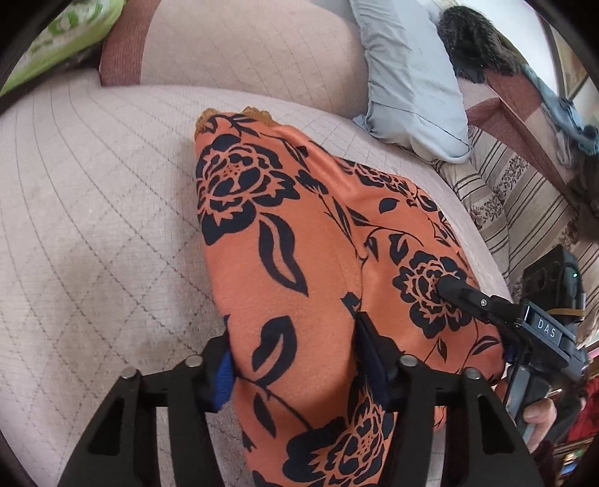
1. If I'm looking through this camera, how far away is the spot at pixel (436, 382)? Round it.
approximately 0.06 meters
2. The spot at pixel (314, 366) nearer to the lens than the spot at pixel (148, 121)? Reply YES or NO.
YES
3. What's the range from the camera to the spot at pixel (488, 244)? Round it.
approximately 0.45 meters
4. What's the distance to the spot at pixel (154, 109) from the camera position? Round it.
approximately 0.20 meters
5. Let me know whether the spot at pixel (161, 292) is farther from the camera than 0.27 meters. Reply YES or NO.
NO
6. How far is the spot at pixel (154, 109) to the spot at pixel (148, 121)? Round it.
approximately 0.03 meters
